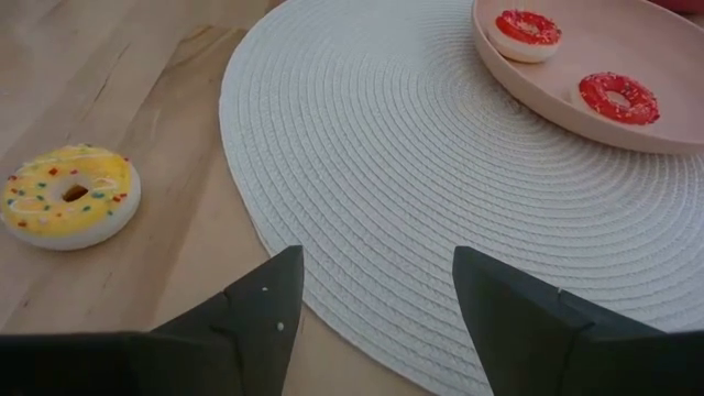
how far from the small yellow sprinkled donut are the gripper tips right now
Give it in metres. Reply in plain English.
It's 0.13m.
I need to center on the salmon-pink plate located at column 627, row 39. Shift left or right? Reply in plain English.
The salmon-pink plate? right.
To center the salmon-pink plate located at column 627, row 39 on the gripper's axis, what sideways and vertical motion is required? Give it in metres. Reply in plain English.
It's 0.21m right and 0.08m up.
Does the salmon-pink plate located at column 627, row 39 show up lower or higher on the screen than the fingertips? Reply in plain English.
In the picture, the salmon-pink plate located at column 627, row 39 appears higher than the fingertips.
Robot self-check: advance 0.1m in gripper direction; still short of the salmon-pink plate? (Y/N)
Y.
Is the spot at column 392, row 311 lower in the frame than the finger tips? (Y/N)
Y.
